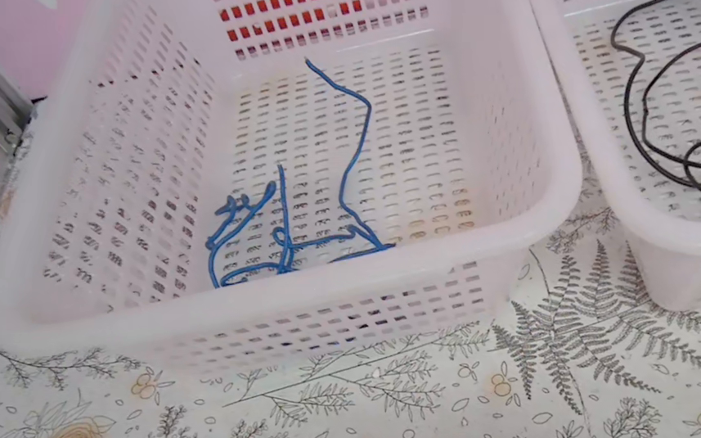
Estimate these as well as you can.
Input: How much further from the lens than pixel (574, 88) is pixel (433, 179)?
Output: roughly 5.4 in
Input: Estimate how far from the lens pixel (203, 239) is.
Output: roughly 16.5 in
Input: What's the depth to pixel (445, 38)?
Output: roughly 19.0 in
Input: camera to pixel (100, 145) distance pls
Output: roughly 15.1 in
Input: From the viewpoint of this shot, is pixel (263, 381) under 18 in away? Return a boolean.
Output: true
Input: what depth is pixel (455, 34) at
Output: roughly 18.1 in
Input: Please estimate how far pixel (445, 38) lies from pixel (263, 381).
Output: roughly 11.8 in
